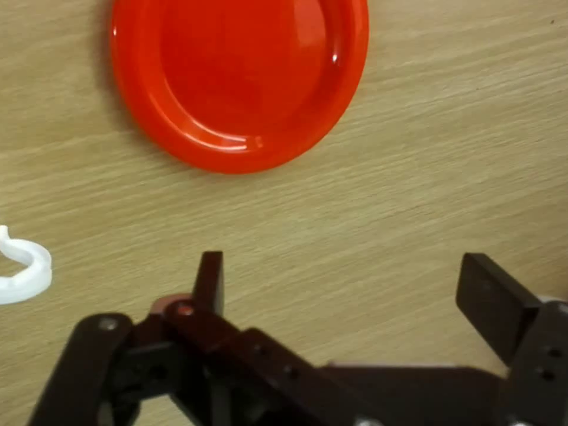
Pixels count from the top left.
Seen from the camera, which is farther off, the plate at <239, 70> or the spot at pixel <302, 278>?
The more distant is the spot at pixel <302, 278>.
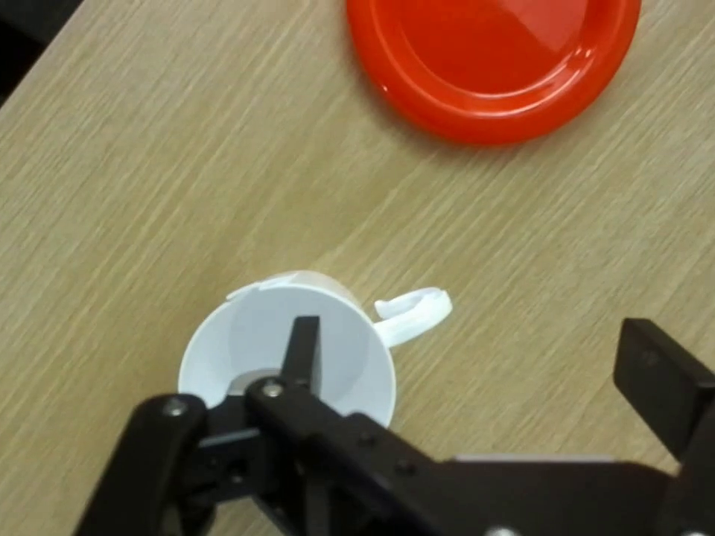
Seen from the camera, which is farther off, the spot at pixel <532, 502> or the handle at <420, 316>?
The more distant is the handle at <420, 316>.
